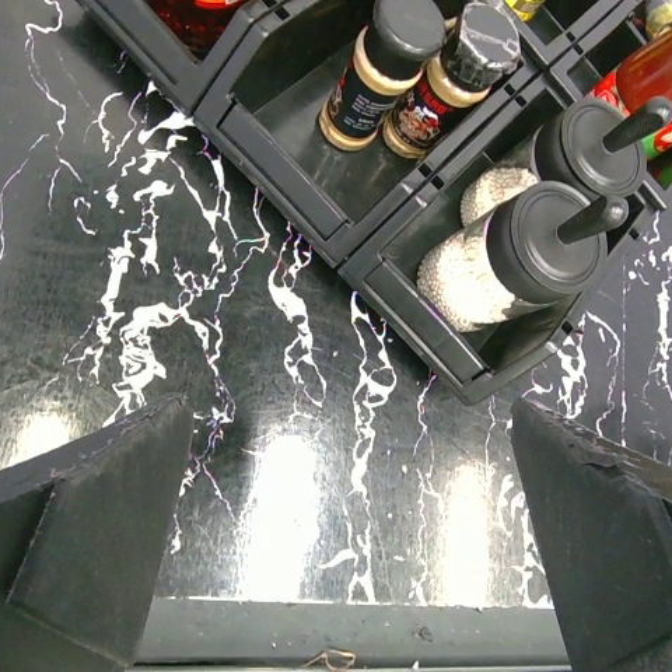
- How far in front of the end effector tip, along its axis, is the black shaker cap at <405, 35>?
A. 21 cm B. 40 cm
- A
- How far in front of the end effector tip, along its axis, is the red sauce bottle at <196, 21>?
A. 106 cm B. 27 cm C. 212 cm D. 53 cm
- B
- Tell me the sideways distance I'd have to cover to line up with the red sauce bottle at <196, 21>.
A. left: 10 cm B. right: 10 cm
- A
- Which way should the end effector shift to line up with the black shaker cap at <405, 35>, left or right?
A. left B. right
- B
